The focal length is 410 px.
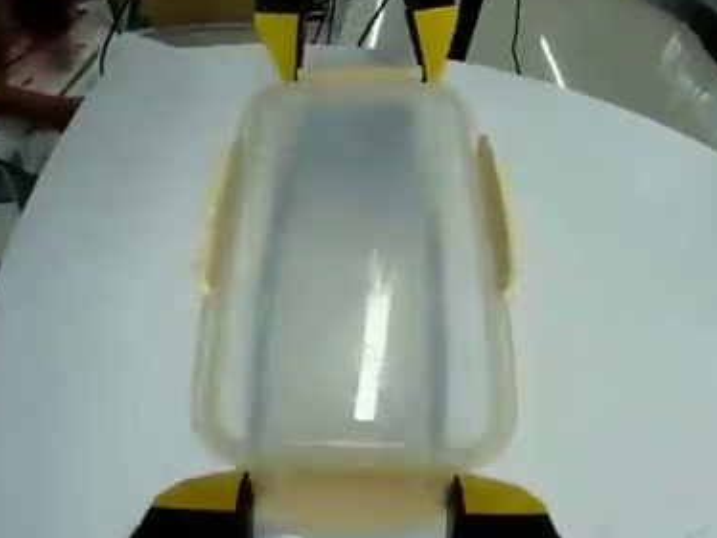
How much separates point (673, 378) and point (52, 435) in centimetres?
45.3

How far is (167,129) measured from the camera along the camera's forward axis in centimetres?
30.4

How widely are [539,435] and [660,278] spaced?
0.186 m

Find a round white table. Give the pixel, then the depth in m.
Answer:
[650, 324], 0.258 m

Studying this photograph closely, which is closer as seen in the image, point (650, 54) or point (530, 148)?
point (530, 148)

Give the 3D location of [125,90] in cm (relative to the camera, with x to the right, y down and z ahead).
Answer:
(-23.2, -18.2, 32.8)

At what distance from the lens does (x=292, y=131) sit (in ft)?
0.678

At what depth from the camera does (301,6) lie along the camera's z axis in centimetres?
15.7

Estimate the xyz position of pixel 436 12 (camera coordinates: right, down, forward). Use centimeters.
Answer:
(3.6, -11.8, 15.5)

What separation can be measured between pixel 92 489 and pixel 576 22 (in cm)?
300.8

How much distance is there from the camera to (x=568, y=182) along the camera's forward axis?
12.23 inches

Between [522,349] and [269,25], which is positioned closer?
[269,25]

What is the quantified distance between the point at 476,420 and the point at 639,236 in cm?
22.9

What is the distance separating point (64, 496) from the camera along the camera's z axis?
17.4 centimetres

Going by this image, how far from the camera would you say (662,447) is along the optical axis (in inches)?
8.47

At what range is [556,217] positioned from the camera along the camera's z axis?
0.960ft

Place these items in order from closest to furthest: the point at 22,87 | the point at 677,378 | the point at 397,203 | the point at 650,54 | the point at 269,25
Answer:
1. the point at 269,25
2. the point at 397,203
3. the point at 677,378
4. the point at 22,87
5. the point at 650,54

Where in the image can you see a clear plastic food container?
[353, 288]

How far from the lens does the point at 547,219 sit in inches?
11.43
